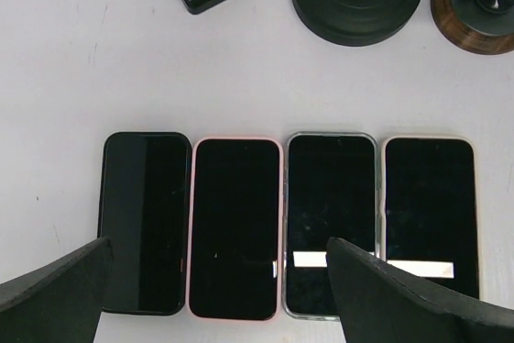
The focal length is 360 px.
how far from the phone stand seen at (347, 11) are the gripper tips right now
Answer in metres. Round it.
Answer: About 0.26 metres straight-line.
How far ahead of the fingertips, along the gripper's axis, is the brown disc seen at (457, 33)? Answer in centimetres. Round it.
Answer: The brown disc seen at (457, 33) is 22 centimetres ahead.
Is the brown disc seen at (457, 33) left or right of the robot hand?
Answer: My answer: right.
